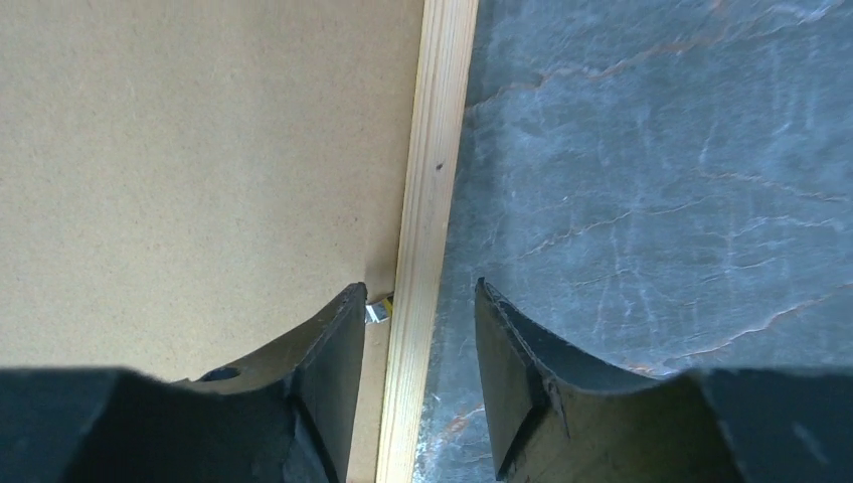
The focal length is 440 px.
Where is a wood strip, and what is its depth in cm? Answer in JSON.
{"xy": [434, 128], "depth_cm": 13.8}
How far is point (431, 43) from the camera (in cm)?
13.2
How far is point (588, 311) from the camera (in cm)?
17.9
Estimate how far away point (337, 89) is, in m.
0.144
